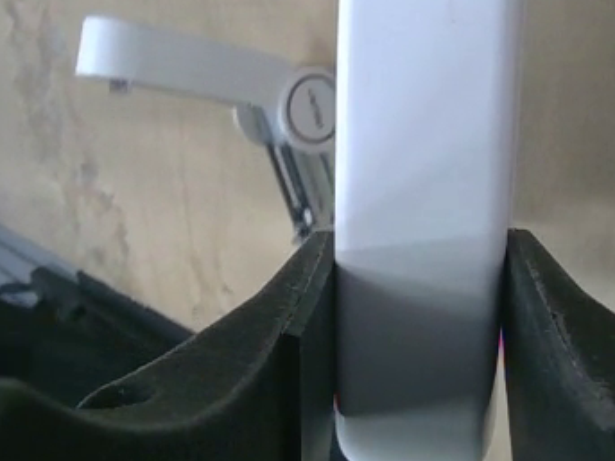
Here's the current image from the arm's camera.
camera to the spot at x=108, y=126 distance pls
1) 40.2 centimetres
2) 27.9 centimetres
1) 40.2 centimetres
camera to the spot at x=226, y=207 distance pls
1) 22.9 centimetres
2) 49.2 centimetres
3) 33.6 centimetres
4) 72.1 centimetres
3) 33.6 centimetres
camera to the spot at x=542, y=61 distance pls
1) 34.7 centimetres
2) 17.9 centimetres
2) 17.9 centimetres
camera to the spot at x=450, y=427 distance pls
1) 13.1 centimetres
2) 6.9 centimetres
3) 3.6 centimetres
1) 13.1 centimetres
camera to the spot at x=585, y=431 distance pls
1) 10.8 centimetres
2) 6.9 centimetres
2) 6.9 centimetres
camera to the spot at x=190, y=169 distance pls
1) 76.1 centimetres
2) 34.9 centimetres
2) 34.9 centimetres
